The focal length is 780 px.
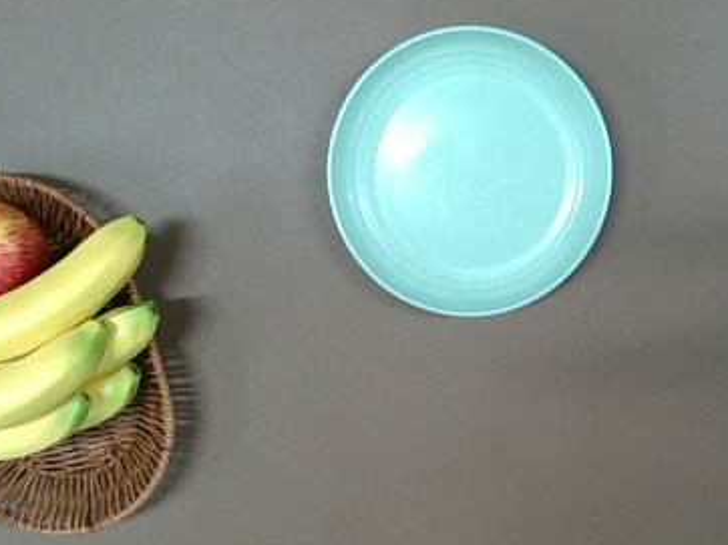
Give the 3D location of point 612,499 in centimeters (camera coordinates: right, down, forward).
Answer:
(19.6, 18.0, 58.7)

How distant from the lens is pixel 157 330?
24.52 inches

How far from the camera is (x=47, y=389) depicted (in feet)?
1.753

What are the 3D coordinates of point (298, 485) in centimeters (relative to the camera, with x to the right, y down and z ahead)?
(-5.2, 17.2, 62.4)

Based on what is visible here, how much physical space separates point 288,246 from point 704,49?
1.082 ft

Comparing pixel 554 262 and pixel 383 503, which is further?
pixel 383 503

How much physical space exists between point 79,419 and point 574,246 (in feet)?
1.210

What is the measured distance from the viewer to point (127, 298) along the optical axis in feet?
1.937

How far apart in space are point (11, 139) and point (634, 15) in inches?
18.03

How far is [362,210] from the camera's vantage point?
57.1 centimetres

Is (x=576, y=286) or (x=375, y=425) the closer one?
(x=576, y=286)

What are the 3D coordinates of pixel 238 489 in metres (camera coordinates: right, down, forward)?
(-0.101, 0.176, 0.633)

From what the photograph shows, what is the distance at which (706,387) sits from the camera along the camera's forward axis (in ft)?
1.850

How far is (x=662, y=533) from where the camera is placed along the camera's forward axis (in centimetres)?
58.4

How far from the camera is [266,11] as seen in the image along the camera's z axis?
576 mm

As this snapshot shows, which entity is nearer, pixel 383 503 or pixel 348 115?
pixel 348 115

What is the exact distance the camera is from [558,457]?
0.589 m

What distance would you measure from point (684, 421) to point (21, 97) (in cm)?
54.9

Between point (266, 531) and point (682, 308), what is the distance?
37.6cm

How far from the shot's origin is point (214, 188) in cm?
60.0

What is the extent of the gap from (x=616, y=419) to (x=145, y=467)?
1.201ft
